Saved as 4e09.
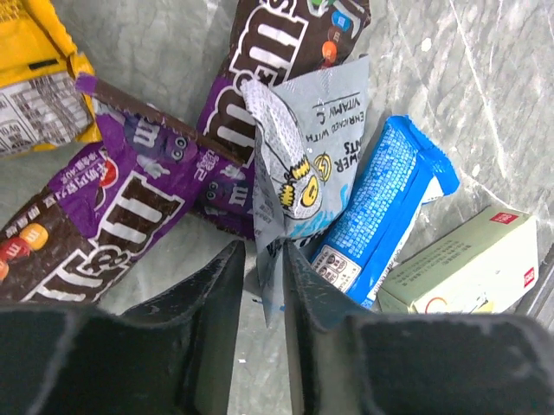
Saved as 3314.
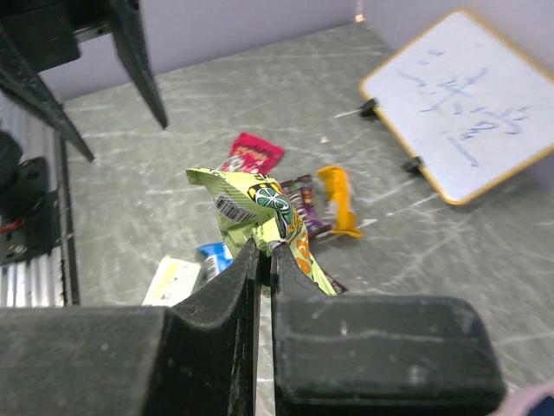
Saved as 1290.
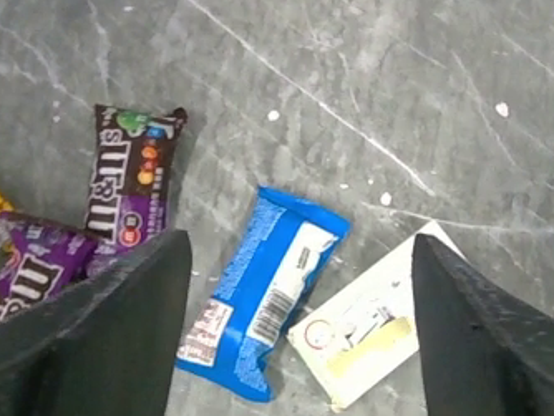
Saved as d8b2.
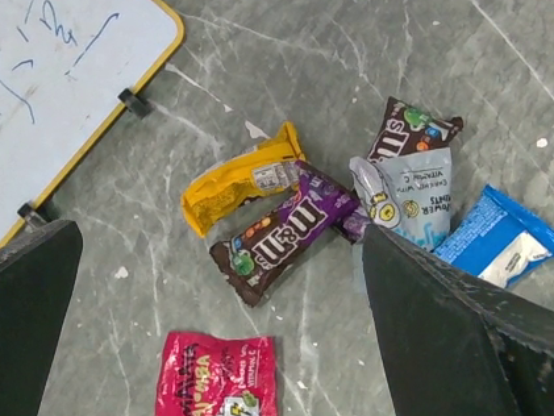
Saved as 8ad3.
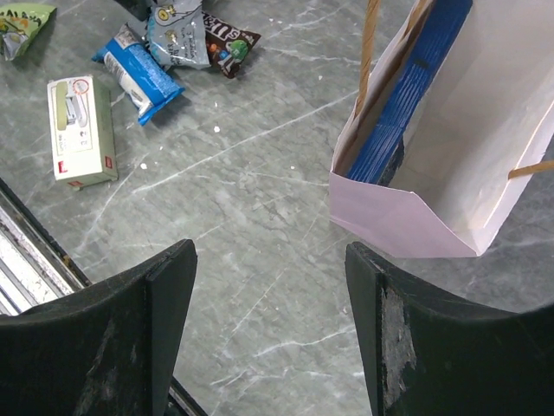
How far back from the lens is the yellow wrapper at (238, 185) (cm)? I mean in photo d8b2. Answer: 41.4
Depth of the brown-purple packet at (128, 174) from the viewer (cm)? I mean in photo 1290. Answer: 40.6
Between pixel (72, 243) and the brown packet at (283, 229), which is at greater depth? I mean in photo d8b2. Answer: brown packet at (283, 229)
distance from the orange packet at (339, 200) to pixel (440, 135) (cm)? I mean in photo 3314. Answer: 20.0
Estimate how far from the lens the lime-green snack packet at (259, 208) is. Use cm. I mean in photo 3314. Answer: 14.5
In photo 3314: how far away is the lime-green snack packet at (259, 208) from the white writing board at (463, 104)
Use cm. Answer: 50.7
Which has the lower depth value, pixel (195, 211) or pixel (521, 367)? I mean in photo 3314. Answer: pixel (521, 367)
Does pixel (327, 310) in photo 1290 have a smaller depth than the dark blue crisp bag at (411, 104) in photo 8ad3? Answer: no
